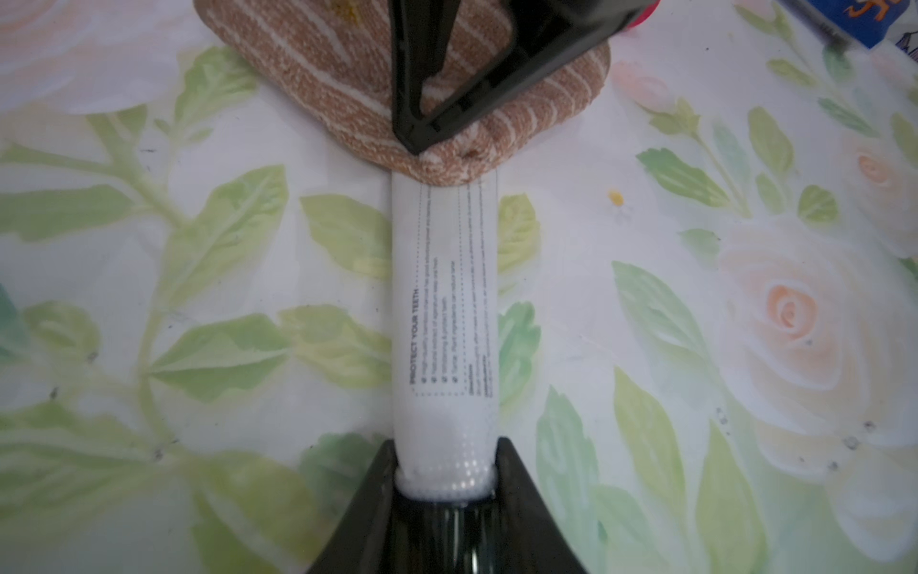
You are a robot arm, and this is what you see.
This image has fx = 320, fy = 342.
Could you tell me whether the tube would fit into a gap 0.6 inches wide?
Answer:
Nope
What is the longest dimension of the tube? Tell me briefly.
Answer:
3.8 inches.
